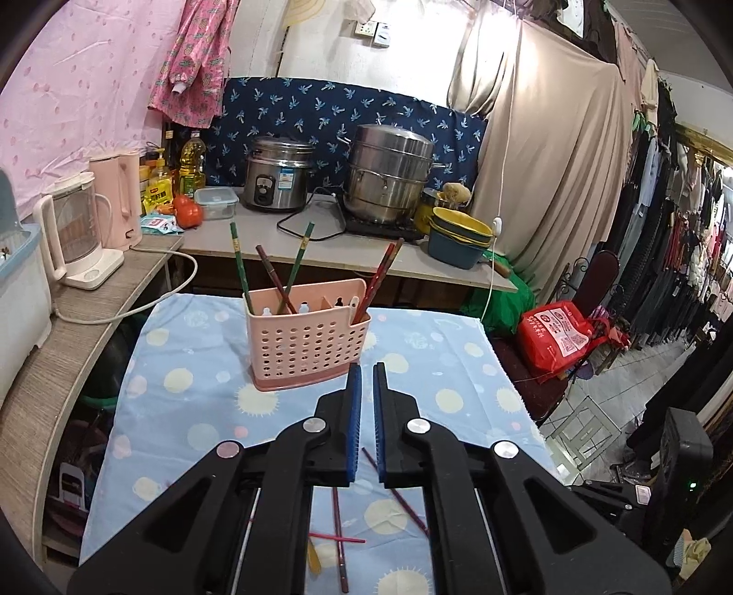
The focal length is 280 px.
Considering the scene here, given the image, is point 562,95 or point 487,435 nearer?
point 487,435

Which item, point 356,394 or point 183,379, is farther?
point 183,379

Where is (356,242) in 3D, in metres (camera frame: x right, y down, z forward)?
(-0.032, -0.174, 0.886)

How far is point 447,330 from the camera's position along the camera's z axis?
636 millimetres

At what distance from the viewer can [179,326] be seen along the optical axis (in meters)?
0.46

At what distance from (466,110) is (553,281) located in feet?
3.12

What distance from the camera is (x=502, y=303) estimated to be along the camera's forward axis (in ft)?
3.36

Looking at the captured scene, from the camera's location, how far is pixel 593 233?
40.73 inches

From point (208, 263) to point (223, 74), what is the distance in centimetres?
77.6

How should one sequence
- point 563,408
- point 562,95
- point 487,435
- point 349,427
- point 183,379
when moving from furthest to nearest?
point 563,408 → point 562,95 → point 487,435 → point 183,379 → point 349,427

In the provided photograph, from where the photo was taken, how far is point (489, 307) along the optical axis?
1.04 metres

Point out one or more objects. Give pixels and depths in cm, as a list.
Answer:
- steel pot (389,176): 82.9 cm
- red bag (557,334): 96.4 cm
- table (323,247): 80.1 cm
- pink perforated utensil basket (308,340): 38.3 cm
- rice cooker (277,174): 84.6 cm

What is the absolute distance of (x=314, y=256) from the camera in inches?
28.94

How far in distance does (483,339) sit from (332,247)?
48.8cm

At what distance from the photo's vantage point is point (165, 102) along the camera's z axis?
63.5 cm

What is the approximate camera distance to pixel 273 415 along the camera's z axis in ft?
1.21

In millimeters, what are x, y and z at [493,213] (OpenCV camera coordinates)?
(581, -386, 1165)

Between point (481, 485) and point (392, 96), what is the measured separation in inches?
50.73
